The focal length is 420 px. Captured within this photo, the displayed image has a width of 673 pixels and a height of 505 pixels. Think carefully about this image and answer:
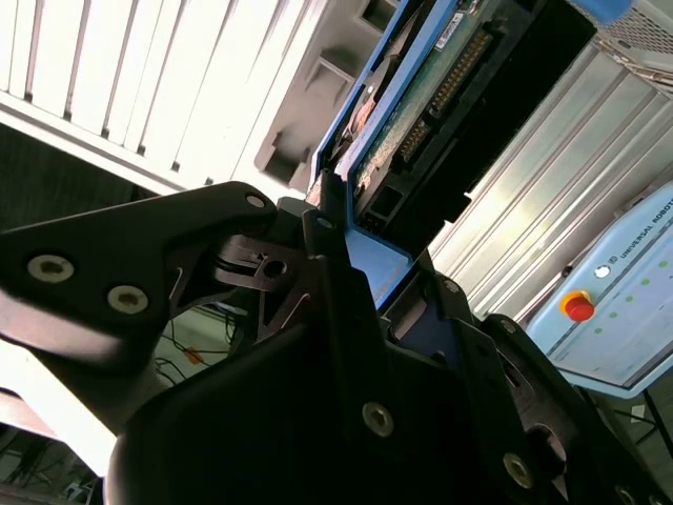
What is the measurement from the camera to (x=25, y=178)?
135.1 cm

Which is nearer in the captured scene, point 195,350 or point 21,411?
point 21,411

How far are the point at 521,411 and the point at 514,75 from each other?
8.9cm

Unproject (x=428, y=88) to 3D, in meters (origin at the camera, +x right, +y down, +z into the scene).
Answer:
(0.027, -0.046, 0.119)

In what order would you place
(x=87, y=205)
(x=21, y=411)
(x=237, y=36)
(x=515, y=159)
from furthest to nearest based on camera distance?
(x=87, y=205), (x=515, y=159), (x=237, y=36), (x=21, y=411)

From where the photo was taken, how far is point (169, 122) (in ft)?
1.44

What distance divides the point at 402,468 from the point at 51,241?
71 mm

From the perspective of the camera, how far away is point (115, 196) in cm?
136.9

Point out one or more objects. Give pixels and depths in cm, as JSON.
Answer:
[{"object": "red button", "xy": [576, 306], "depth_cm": 48.0}, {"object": "pale control box", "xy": [625, 315], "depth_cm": 51.6}, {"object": "disk", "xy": [463, 100], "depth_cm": 11.4}]

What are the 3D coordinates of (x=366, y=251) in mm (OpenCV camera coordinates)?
(10, 1, 129)

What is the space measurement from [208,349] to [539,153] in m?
1.37

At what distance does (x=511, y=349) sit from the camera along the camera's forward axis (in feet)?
0.38

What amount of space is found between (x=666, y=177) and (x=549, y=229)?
12.2 centimetres

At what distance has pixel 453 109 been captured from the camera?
0.12m

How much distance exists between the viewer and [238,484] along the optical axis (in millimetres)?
55

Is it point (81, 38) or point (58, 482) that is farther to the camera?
point (58, 482)

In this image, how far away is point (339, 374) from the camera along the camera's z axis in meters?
0.07

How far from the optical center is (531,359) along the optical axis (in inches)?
4.39
